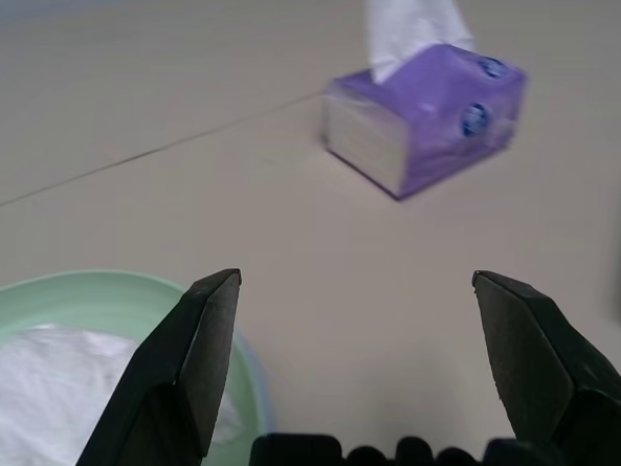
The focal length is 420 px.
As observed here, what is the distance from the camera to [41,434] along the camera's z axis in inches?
5.97

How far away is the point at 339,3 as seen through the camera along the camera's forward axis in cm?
66.5

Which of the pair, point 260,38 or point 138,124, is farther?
point 260,38

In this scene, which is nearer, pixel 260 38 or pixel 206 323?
pixel 206 323

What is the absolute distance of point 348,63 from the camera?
1.576 ft

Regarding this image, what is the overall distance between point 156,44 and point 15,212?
36.9 centimetres

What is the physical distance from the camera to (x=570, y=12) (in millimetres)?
551

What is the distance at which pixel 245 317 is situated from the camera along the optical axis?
229 millimetres

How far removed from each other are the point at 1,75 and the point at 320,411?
24.25 inches

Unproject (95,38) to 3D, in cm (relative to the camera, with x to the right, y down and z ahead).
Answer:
(-32.9, -29.9, 63.3)

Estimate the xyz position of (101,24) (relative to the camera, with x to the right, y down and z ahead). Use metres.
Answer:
(-0.350, -0.349, 0.690)

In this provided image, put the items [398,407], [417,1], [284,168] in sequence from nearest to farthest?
[398,407], [417,1], [284,168]

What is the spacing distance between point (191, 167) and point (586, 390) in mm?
324

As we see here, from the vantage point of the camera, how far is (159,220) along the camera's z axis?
0.30 meters

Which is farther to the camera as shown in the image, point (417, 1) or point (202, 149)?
point (202, 149)

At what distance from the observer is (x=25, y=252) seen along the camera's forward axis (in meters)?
0.28

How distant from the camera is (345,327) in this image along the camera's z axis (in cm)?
21.9

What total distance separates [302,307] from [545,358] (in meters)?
0.16

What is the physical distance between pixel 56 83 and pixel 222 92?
0.755 feet

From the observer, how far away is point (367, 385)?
195mm

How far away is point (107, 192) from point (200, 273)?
0.433 feet

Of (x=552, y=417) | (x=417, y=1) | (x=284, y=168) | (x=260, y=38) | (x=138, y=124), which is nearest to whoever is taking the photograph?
(x=552, y=417)

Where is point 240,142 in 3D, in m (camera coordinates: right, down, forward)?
(-0.062, -0.080, 0.367)
